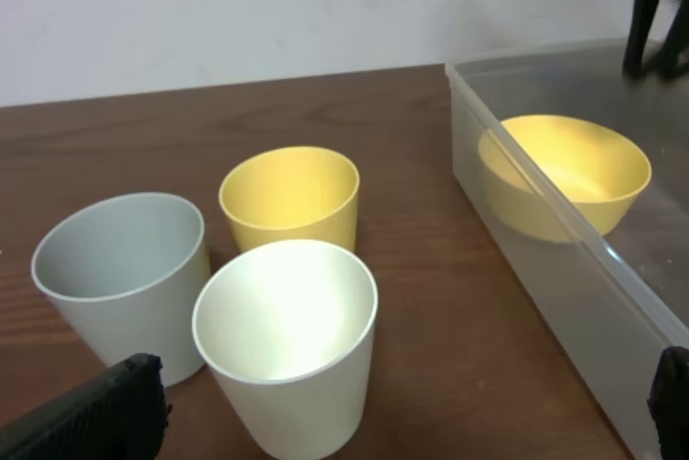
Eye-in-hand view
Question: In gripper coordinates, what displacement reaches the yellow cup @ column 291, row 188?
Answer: left 6.5 cm; down 6.2 cm; forward 21.5 cm

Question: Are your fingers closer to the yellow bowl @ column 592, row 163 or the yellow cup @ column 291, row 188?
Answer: yellow cup

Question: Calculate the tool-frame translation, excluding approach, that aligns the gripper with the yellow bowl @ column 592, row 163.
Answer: right 14.7 cm; down 7.5 cm

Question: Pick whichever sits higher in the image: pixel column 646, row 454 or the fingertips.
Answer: the fingertips

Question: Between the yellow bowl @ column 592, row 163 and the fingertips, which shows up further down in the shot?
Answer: the fingertips

